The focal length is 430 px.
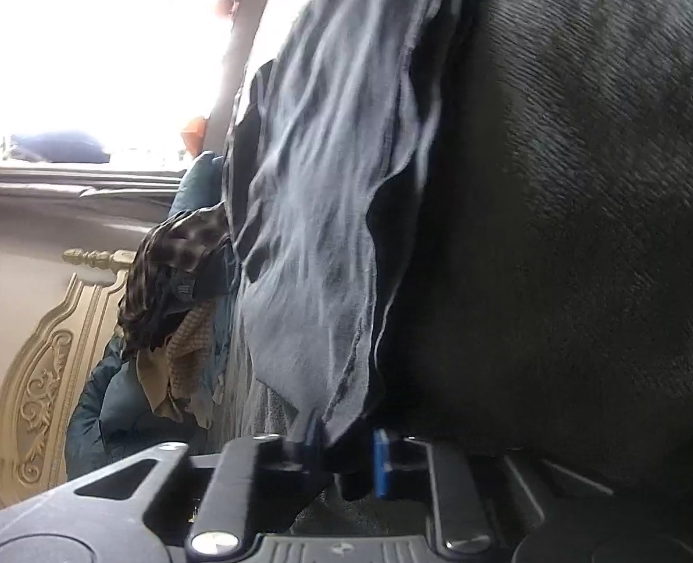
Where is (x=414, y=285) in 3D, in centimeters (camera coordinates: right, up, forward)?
(1.9, -0.1, 11.8)

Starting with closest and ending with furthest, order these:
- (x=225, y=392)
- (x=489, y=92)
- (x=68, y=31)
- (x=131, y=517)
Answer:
(x=131, y=517)
(x=489, y=92)
(x=225, y=392)
(x=68, y=31)

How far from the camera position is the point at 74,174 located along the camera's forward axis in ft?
6.904

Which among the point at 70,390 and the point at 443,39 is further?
the point at 70,390

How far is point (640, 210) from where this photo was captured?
68 millimetres

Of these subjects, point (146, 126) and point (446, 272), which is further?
point (146, 126)

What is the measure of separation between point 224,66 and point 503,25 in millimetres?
2354

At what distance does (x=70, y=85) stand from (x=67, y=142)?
50.0 centimetres

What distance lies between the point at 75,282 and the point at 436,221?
7.106 ft

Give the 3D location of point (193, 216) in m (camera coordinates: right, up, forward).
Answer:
(-0.317, 0.140, 0.861)

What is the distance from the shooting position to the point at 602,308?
0.079 metres

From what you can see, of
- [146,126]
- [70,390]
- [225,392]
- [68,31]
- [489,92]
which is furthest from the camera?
[146,126]

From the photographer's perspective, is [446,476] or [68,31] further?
[68,31]

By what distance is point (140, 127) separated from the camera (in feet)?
8.866

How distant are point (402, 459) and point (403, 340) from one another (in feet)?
0.136

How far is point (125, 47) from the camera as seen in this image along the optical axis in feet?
7.690

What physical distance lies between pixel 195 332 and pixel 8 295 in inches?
62.55

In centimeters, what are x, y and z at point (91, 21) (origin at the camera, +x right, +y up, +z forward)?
(-166.0, 175.5, 211.7)

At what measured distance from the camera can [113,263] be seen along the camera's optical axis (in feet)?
6.581

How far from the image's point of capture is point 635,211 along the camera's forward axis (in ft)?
0.227

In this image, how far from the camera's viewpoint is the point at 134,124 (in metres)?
2.680

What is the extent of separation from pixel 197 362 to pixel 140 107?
8.251 ft

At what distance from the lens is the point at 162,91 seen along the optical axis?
2.609 m
